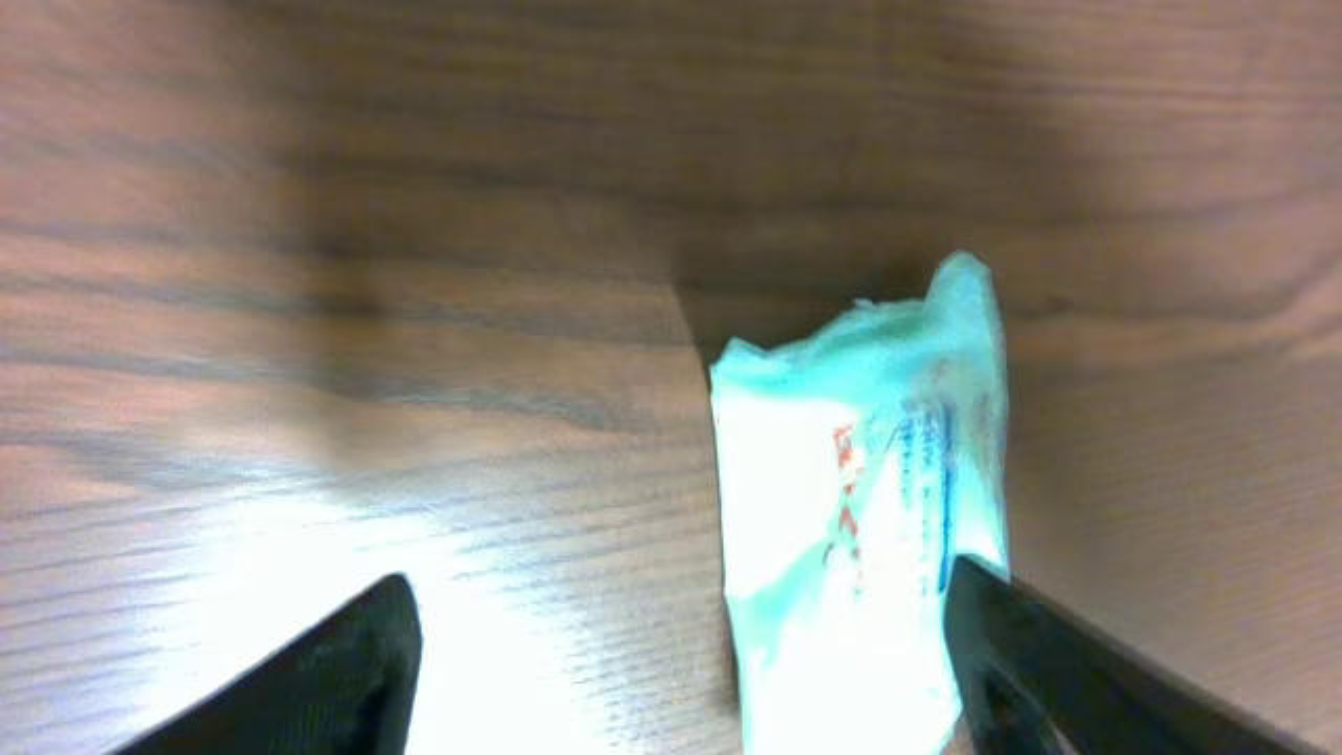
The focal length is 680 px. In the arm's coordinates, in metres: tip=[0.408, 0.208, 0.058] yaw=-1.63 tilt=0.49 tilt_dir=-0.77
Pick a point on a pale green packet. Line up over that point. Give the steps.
Pale green packet: at (860, 412)
Where the gripper would land: (570, 509)
Offset right in the picture ≈ 0.063 m
Offset up in the picture ≈ 0.023 m
Picture right, in the arm's axes = (cos(yaw), sin(yaw)) = (cos(-1.63), sin(-1.63)) = (-0.059, -0.998)
Picture up, in the arm's axes = (-sin(yaw), cos(yaw)) = (0.998, -0.059)
Move = offset right · picture right + offset up · picture up = 0.063 · (-0.059, -0.998) + 0.023 · (0.998, -0.059) = (0.019, -0.064) m
Goal = tip + move = (0.408, 0.208) + (0.019, -0.064) = (0.427, 0.144) m
Length of the move = √(0.019² + (-0.064)²) = 0.067 m
Lined up before the move (within 0.02 m)? 0.067 ≥ 0.02, so no
